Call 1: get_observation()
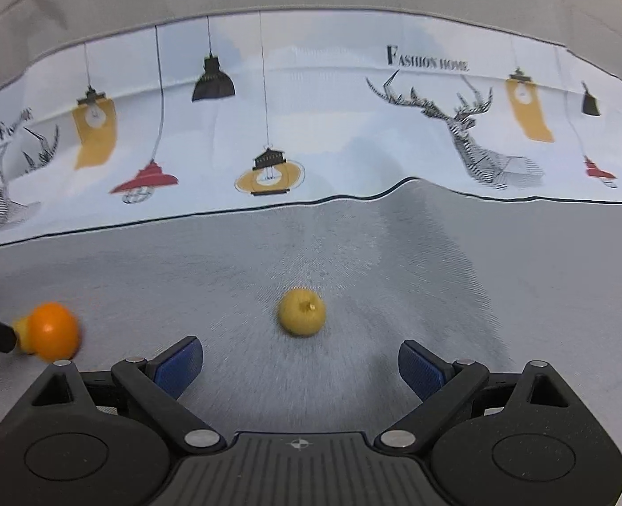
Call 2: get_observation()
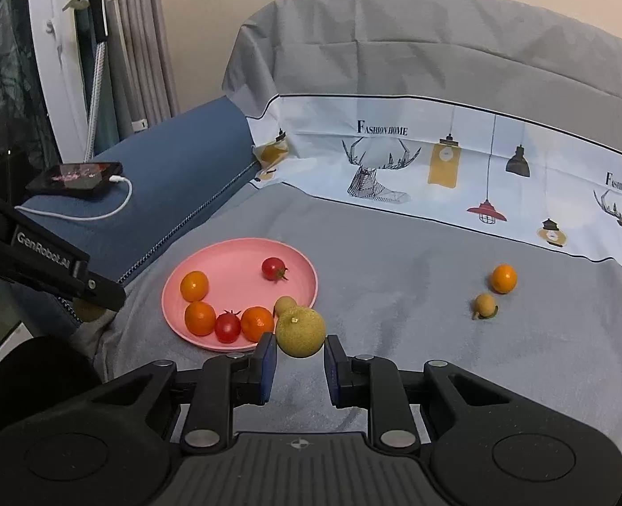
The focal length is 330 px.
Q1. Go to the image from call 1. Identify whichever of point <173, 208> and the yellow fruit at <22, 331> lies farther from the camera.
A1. Point <173, 208>.

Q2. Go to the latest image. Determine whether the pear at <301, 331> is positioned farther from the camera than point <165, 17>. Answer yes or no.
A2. No.

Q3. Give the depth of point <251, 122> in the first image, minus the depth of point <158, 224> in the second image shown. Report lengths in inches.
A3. -3.6 inches.

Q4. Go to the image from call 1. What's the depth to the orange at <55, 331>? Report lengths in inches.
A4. 5.9 inches.

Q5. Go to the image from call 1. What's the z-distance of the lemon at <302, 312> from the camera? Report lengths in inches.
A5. 6.8 inches.

